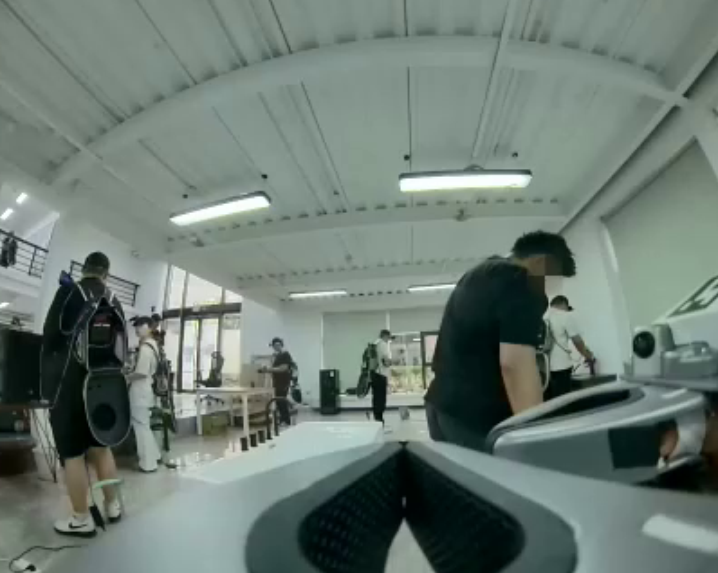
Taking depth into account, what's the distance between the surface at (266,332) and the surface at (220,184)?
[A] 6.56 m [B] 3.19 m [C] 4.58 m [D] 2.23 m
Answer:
B
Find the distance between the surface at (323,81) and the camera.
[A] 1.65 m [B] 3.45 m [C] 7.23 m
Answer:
A
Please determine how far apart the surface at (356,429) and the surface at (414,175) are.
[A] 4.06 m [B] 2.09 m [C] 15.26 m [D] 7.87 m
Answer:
B
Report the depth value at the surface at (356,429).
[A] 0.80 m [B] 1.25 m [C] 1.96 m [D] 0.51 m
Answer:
C
